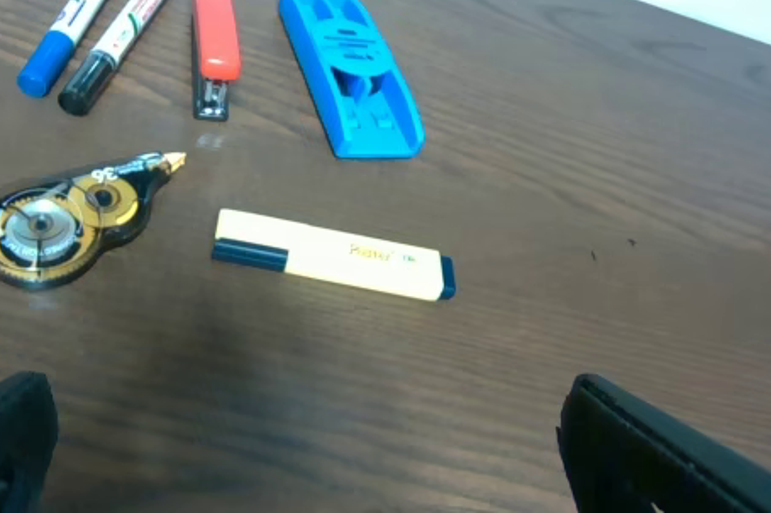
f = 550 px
Say whether the black cap near (87,83) is less than 0.3 m from the pincer tips. Write 1 for yes and 0 for no.
Answer: 1
